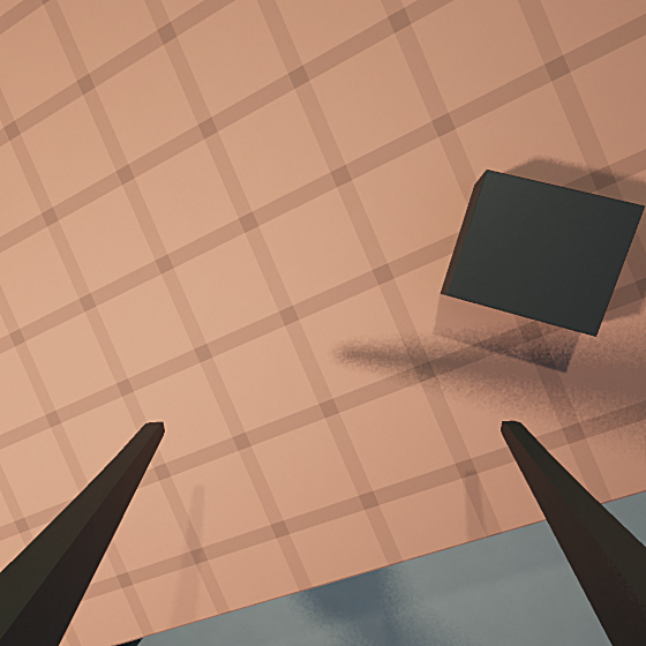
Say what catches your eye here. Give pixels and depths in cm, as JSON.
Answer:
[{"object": "block", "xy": [541, 250], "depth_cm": 14.1}]

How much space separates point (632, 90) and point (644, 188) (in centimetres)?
3.6

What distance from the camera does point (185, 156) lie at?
0.18 meters

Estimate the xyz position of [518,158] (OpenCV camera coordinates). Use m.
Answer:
(0.075, -0.063, 0.161)

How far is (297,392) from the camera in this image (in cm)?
18.5

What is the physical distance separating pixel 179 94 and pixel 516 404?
0.19 metres

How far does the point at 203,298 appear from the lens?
0.19 metres

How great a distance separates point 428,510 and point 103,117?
0.745 feet

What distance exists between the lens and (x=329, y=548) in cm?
18.9

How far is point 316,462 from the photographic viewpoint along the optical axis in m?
0.19

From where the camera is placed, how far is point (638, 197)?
0.15 metres

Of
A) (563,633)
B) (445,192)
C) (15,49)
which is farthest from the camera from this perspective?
(563,633)

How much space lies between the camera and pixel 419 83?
0.17m

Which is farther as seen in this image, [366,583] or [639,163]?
[366,583]

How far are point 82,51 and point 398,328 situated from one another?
18.8 centimetres

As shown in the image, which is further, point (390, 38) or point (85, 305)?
point (85, 305)

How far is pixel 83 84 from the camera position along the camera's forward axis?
0.621 feet

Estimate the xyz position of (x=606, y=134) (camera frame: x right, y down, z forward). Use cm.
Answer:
(10.5, -7.0, 15.5)
